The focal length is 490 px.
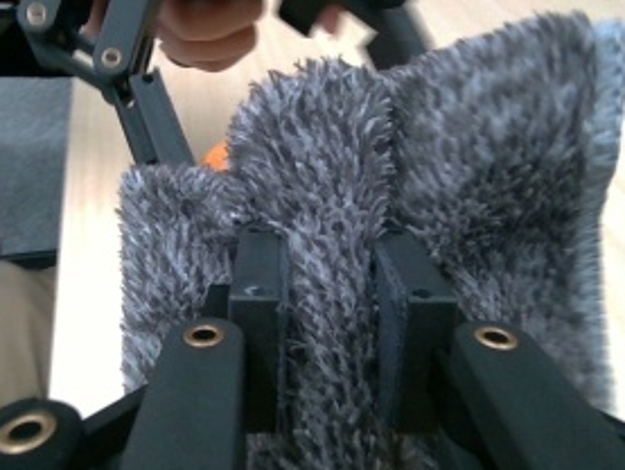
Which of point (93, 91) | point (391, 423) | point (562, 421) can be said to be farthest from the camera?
point (93, 91)

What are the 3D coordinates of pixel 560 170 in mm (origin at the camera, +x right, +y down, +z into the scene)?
(47, -12, 96)

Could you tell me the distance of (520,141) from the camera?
0.303ft

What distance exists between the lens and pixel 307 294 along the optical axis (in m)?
0.087

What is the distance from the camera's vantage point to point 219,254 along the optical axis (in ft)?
0.308

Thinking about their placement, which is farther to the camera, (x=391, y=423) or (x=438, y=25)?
(x=438, y=25)

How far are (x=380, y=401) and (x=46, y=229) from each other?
120.9 cm

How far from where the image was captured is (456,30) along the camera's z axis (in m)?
0.426

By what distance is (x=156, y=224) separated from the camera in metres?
0.092

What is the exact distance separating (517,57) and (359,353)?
0.062 metres

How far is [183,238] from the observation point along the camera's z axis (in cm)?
9.2

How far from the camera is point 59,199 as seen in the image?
3.839 ft

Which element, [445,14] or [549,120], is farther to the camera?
[445,14]

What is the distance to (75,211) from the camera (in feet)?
0.867

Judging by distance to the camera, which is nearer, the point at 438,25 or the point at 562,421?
the point at 562,421

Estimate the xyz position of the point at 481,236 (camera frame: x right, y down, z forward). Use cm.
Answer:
(3.3, 0.0, 10.1)

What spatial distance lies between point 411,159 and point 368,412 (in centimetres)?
4.7

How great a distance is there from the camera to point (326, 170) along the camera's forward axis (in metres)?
0.090

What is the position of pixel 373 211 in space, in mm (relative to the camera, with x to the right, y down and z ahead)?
(11, -4, 92)

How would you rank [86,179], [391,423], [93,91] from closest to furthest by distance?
[391,423] → [86,179] → [93,91]

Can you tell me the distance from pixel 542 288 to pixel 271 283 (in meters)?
0.063

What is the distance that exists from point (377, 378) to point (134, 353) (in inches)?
1.84
